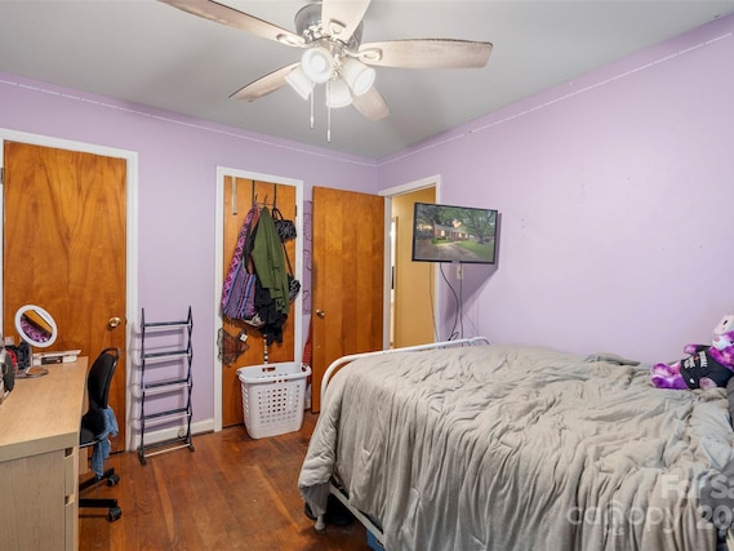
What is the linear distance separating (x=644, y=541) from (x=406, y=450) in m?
0.78

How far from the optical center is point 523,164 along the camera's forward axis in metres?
2.47

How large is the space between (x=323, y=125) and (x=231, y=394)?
233cm

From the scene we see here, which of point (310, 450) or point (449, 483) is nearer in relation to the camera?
point (449, 483)

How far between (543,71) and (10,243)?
336 cm

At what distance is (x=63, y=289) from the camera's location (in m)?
2.47

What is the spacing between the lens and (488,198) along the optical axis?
272 centimetres

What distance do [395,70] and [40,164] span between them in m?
2.28

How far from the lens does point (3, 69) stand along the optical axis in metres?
2.25

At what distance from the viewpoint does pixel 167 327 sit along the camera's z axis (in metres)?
2.82

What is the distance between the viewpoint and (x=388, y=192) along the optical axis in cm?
369

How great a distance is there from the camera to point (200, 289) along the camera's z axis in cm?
295

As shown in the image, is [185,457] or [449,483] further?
[185,457]

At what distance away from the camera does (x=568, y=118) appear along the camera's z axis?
2214 millimetres

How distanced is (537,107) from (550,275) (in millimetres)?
1115

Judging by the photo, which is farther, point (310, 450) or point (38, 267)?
point (38, 267)

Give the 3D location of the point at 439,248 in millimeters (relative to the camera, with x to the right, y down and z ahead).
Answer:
(470, -175, 2339)

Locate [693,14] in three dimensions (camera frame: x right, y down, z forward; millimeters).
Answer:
(1486, -1186, 1603)

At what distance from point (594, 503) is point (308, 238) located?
9.59 feet

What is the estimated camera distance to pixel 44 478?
1223 mm

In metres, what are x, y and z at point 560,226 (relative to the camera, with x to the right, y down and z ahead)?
(1.22, -0.31, 2.26)

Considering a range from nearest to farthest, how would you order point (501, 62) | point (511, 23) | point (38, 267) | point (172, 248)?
point (511, 23) < point (501, 62) < point (38, 267) < point (172, 248)

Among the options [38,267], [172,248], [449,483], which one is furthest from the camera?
[172,248]
